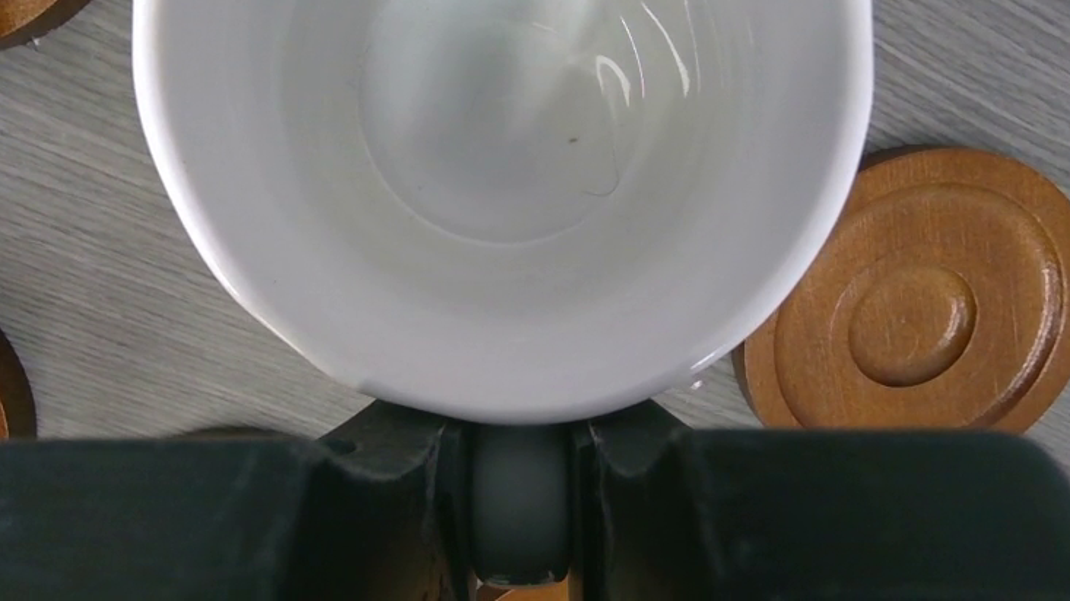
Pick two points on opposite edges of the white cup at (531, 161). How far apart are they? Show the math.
Real size ≈ 9.0 cm
Edge pixels: (155, 161), (857, 161)
Apparent size = 857 - 155 = 702 px
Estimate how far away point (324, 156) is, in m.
0.114
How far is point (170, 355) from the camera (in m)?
0.187
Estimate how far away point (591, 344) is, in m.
0.094
